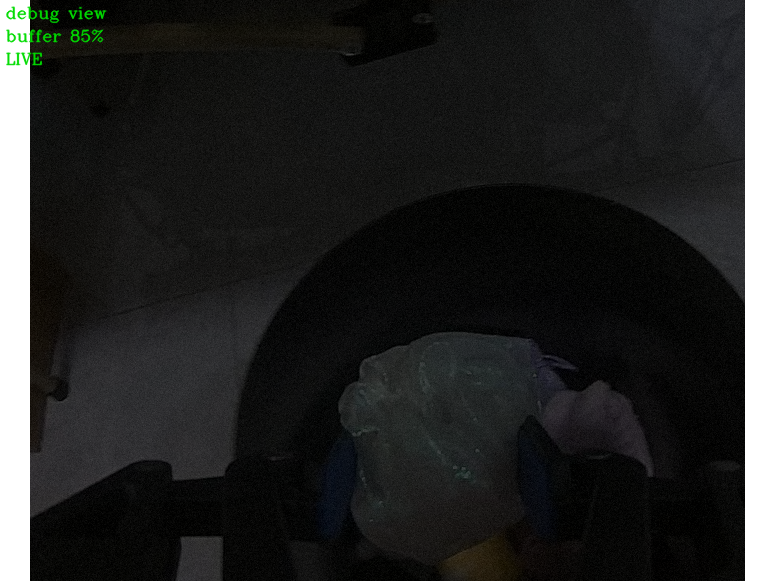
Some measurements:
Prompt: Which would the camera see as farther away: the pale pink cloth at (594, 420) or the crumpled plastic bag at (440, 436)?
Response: pale pink cloth

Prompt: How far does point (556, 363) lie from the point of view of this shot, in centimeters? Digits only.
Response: 39.0

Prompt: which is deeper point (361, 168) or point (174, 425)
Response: point (361, 168)

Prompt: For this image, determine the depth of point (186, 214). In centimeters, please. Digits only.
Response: 64.2

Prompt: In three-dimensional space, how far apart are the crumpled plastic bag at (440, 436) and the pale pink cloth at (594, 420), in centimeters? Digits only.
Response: 25.0

